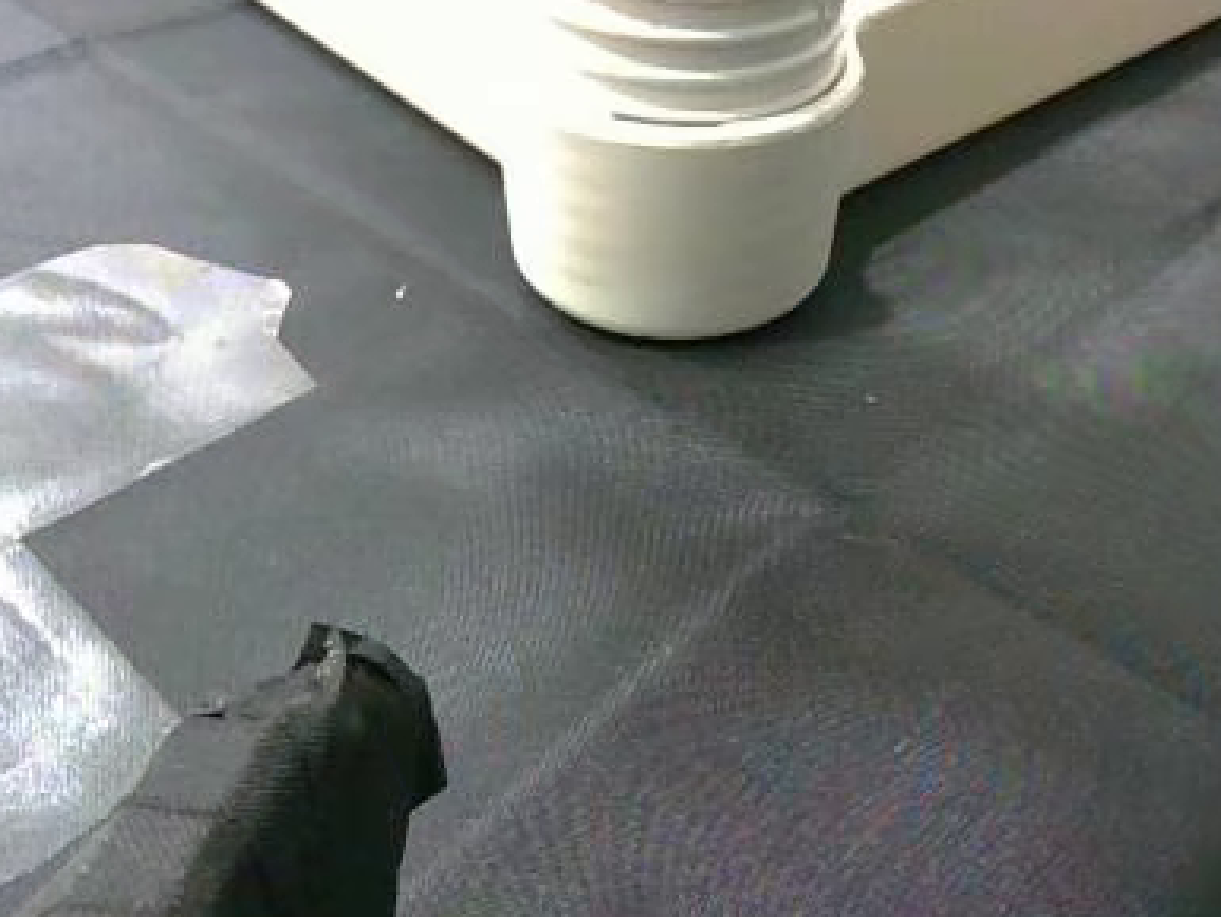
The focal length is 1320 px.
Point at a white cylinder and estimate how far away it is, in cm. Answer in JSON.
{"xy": [673, 166], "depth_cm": 18.0}
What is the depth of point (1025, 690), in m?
0.163
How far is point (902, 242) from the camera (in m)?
0.231
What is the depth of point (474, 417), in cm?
18.9
